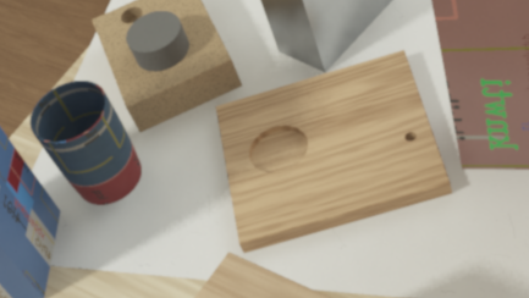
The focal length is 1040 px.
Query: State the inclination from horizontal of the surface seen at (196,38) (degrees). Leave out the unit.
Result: 1
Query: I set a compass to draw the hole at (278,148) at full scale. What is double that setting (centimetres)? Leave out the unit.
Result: 3.4
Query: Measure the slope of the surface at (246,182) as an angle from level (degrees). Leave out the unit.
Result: 0
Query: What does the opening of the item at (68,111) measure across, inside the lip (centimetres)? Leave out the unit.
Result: 4.2
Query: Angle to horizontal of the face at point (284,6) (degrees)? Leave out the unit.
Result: 90
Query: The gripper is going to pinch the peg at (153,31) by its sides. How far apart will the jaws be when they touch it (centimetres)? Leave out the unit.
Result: 3.4
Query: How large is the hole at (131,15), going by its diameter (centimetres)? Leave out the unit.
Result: 1.5
